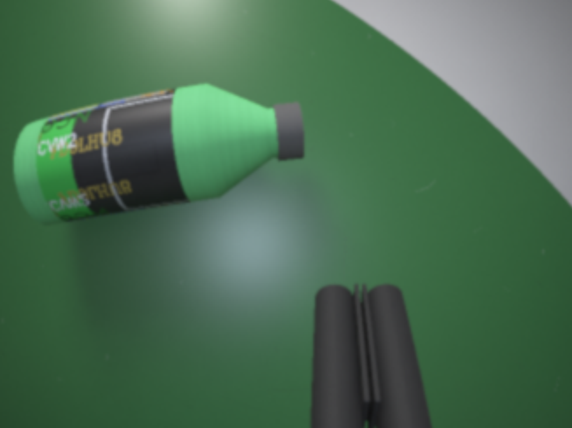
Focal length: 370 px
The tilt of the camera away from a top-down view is 8 deg.
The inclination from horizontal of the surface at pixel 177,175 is 47 deg.
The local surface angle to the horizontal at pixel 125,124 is 9 deg.
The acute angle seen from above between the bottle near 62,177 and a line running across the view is 8 deg.
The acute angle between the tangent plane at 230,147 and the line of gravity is 48 deg.
